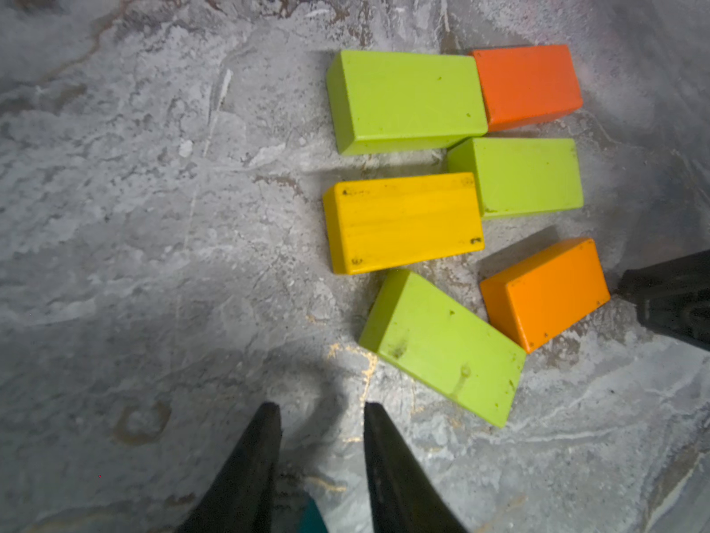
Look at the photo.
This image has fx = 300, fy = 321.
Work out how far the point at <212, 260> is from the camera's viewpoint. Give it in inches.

3.5

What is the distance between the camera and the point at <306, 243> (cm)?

10.2

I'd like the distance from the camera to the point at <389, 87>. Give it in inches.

4.0

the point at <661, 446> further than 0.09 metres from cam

Yep

